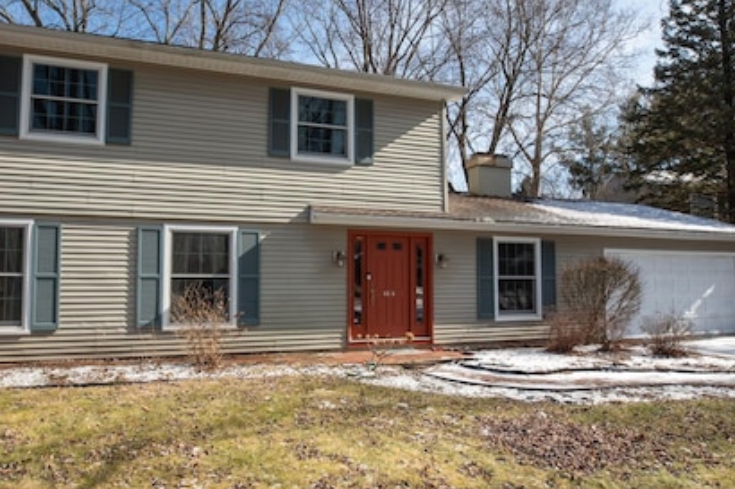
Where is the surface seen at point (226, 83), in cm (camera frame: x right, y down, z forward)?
(-241, -275, 962)

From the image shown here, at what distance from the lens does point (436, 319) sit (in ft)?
35.3

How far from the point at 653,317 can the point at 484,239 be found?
4608 mm

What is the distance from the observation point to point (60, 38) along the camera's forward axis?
818cm

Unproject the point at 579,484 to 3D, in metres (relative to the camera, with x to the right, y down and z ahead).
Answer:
(1.50, 1.72, 4.17)

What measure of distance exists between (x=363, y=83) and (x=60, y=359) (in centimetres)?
681

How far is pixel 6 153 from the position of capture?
8.10m

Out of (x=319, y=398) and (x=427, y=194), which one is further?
(x=427, y=194)

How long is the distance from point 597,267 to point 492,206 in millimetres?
2737

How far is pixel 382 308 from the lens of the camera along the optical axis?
10479 mm

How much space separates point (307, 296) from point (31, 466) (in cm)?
609

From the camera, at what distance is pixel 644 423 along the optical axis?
5782 mm

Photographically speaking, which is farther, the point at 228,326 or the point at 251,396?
the point at 228,326

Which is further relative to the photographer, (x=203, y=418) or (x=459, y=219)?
(x=459, y=219)

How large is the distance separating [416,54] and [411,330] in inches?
572

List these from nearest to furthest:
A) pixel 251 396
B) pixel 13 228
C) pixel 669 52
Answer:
pixel 251 396 → pixel 13 228 → pixel 669 52

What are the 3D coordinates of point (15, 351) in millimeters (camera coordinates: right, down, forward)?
(-5153, 1574, 7991)

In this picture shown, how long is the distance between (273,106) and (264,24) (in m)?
11.5

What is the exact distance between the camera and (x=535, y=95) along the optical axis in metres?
23.4

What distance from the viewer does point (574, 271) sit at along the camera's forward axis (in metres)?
10.9

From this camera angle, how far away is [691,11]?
68.9ft

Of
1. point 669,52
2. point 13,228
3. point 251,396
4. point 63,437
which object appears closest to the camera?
point 63,437

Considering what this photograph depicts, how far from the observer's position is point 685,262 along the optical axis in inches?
538
